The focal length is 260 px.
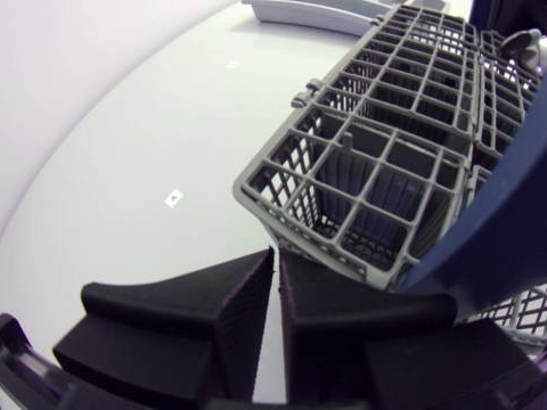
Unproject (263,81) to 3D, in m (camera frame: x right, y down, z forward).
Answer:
(-0.014, -0.161, 0.311)

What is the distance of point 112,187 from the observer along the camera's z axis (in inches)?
11.03

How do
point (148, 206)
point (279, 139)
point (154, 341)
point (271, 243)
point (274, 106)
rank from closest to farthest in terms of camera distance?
point (154, 341) → point (279, 139) → point (271, 243) → point (148, 206) → point (274, 106)

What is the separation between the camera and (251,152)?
0.256 meters

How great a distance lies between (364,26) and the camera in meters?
0.298

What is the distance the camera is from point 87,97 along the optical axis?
1.312ft

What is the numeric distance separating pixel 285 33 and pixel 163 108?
0.242m

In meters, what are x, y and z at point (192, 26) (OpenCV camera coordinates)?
(-0.211, -0.436, 0.507)

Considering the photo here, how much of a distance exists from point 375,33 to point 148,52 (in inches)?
20.98

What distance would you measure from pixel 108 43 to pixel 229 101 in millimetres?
353

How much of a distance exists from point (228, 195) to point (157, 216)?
78mm

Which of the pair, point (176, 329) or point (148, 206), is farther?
point (148, 206)

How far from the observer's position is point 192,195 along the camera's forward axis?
0.246m

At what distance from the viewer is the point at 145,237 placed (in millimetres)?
235

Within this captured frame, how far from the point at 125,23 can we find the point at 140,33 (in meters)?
0.048

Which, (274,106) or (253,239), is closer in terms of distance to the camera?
(253,239)

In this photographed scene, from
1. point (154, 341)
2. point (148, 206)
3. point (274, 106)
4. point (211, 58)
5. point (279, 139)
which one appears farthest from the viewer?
point (211, 58)

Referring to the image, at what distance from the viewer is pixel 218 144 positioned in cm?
27.2

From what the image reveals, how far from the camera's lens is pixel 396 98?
0.119 metres

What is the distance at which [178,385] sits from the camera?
3.1 centimetres

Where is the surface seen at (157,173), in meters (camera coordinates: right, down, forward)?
(-0.132, -0.034, 0.271)

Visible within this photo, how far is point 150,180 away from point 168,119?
10.1 centimetres

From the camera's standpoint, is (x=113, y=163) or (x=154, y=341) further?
(x=113, y=163)
